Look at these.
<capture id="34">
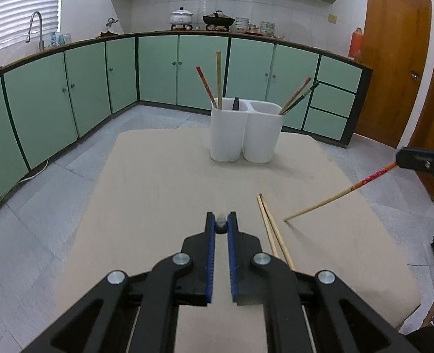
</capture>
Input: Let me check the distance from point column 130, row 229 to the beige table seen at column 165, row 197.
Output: ~8.8 centimeters
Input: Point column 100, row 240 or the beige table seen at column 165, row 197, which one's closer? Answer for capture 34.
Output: Point column 100, row 240
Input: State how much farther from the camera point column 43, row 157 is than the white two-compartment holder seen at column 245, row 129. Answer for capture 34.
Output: ~66.3 centimeters
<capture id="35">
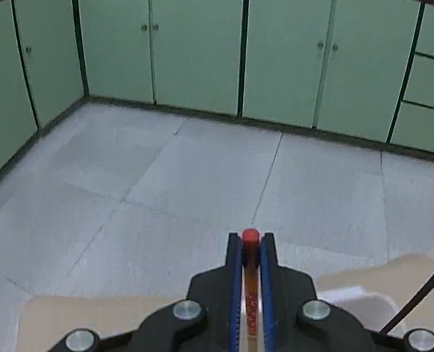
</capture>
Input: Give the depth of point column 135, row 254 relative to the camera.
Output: ~107.6 centimeters
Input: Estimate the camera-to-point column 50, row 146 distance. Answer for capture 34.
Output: ~111.6 centimeters
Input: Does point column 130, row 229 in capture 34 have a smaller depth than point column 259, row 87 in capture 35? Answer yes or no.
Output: Yes
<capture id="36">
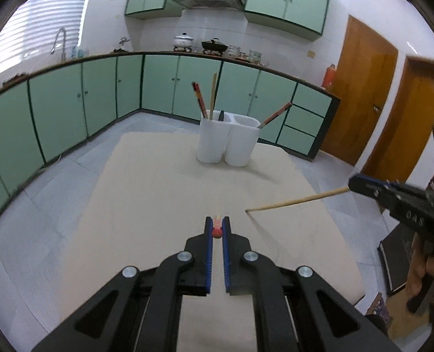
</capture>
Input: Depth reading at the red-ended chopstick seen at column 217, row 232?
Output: ~11.3 centimeters
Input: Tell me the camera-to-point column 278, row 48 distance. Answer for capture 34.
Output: ~135.3 centimeters
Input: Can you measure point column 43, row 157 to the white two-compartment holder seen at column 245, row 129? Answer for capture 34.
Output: ~143.0 centimeters
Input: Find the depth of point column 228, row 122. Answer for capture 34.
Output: ~39.1 centimeters
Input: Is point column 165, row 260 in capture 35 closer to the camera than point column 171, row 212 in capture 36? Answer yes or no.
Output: No
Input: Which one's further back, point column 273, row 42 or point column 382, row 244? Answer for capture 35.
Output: Point column 273, row 42
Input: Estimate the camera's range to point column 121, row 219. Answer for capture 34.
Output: ~31.0 centimeters
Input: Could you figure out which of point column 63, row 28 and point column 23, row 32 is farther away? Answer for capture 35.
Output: Point column 63, row 28
